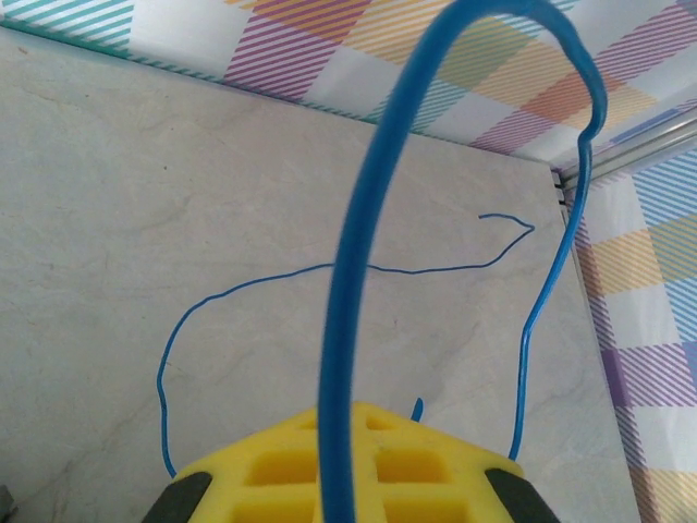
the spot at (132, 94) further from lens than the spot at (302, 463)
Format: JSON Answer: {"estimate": true}
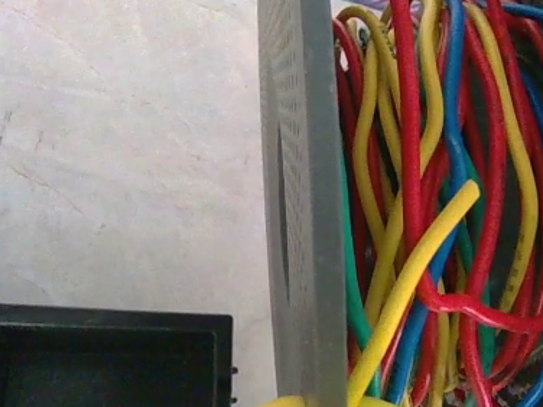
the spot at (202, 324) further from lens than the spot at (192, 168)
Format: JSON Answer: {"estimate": false}
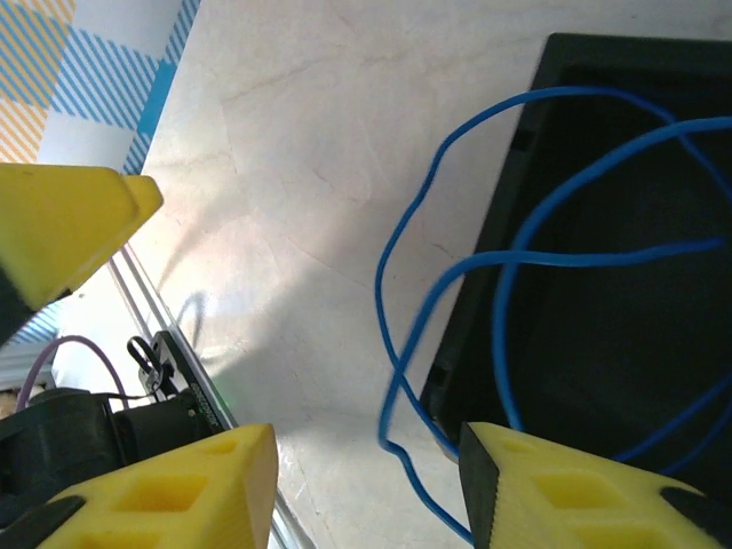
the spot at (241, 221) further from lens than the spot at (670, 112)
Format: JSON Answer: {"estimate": true}
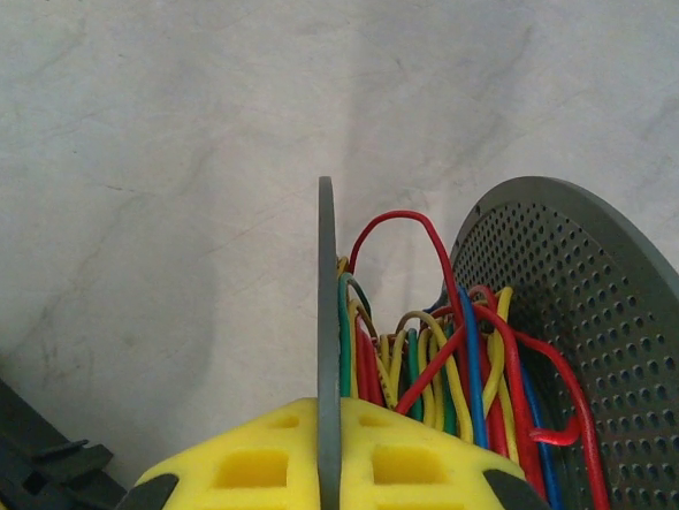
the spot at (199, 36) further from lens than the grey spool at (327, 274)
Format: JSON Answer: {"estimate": true}
